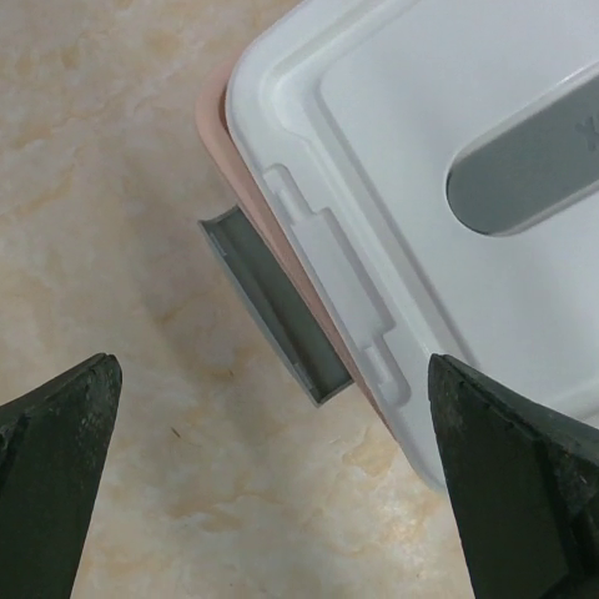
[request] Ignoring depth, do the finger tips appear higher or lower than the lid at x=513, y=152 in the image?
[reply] The finger tips are lower in the image.
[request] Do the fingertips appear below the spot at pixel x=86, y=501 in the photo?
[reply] No.
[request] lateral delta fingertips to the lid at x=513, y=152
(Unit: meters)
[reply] Looks like 0.100 meters right.
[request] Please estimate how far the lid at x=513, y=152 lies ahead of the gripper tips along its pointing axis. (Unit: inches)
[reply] Estimated 4.3 inches.
